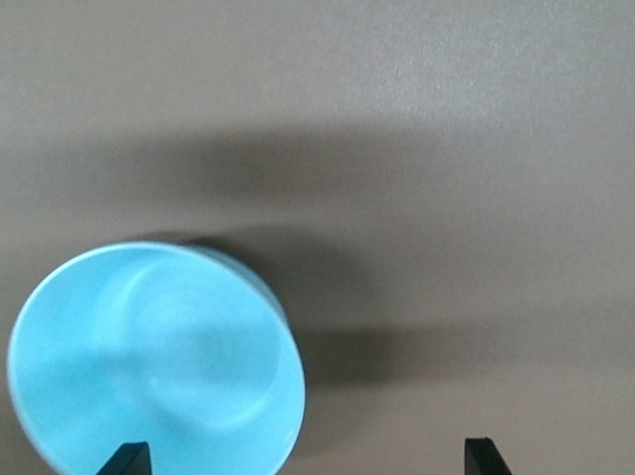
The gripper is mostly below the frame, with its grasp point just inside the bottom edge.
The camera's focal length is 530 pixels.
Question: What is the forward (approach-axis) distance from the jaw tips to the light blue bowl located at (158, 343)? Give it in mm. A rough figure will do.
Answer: roughly 92 mm

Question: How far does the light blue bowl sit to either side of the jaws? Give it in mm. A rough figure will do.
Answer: 77 mm to the left

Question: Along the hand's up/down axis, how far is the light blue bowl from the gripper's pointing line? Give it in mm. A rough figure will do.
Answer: 9 mm up

